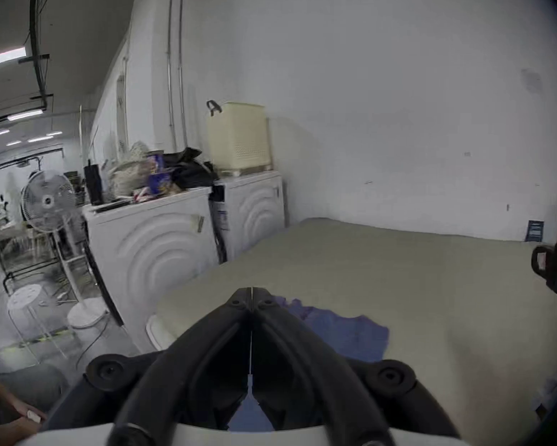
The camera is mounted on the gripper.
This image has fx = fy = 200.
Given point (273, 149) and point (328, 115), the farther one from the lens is point (273, 149).
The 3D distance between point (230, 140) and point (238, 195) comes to 396 millimeters.
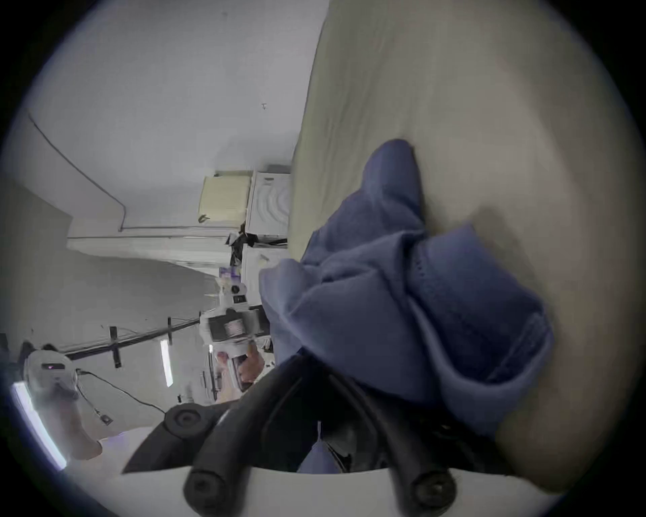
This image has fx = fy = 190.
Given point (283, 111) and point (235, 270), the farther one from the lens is point (235, 270).
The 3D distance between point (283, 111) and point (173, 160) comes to 1134 millimeters.
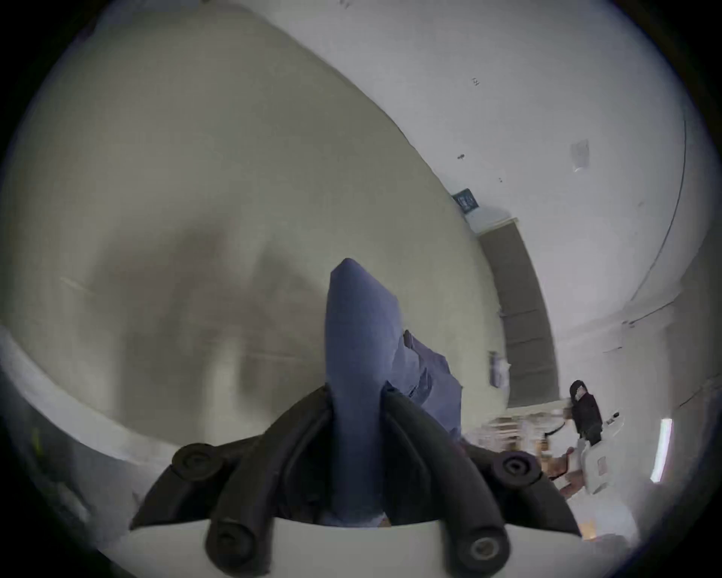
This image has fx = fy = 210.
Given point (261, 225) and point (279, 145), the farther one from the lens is point (279, 145).
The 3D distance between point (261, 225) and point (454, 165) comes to 1193 millimeters.
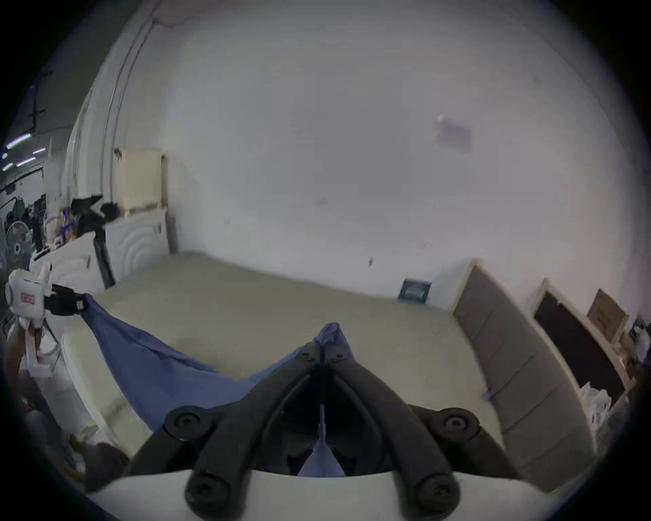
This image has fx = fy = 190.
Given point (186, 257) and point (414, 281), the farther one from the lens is point (186, 257).
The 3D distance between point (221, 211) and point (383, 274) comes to 1131 millimeters.
